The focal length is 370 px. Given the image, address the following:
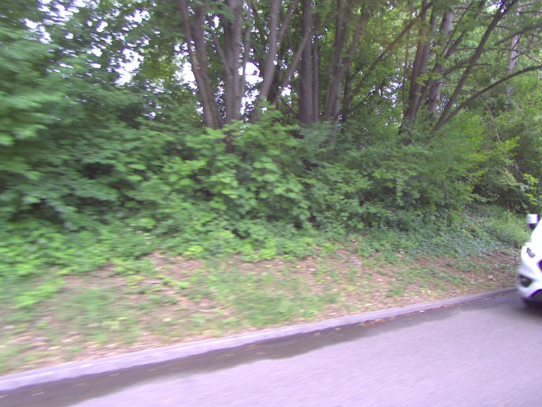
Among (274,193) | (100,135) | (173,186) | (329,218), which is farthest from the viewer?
(329,218)

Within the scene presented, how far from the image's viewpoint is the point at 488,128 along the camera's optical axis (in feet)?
54.0

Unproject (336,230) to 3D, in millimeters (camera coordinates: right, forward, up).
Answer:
(1422, 8178, -564)

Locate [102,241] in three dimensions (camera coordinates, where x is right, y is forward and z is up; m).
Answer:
(-2.49, 5.34, -0.54)

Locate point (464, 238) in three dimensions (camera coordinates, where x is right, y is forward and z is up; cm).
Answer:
(509, 997, -88)

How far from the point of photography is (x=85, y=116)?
19.1ft

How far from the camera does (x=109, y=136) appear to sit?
5.75m

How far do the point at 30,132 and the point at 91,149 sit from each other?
1.45 metres

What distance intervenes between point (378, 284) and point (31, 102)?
5669 millimetres

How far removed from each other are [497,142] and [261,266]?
11.3 meters

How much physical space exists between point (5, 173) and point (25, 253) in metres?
1.07

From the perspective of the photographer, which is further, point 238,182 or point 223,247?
point 238,182

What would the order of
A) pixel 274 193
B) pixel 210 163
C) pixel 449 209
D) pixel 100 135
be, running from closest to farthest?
pixel 100 135 < pixel 210 163 < pixel 274 193 < pixel 449 209

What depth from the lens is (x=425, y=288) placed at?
22.2 feet

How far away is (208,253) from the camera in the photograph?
5899 millimetres

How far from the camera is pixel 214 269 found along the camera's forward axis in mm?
5448

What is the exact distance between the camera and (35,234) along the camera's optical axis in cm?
468

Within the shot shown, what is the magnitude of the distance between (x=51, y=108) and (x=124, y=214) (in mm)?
2048

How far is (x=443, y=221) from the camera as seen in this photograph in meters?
10.6

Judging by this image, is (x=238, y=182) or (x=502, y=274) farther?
(x=502, y=274)

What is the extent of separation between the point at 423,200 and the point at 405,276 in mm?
4614

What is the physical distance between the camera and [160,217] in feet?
19.5
